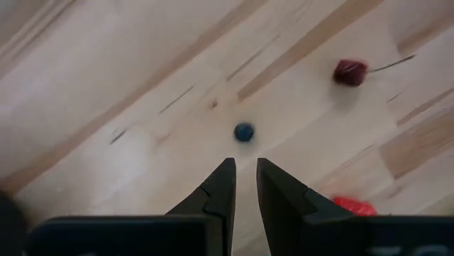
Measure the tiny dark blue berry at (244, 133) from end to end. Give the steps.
True size ≈ 1.4 cm
Edges: (244, 122), (244, 141)
Size in pixels = 141 - 122 = 19 px
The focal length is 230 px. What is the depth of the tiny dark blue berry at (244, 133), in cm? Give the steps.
Distance from the camera = focal length · true size / size in pixels = 230 · 1.4 / 19 = 16.9 cm
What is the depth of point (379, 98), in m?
0.170
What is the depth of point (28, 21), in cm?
13.8
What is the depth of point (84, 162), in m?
0.166
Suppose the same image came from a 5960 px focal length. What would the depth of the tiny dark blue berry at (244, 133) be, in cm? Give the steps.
Distance from the camera = focal length · true size / size in pixels = 5960 · 1.4 / 19 = 439.2 cm
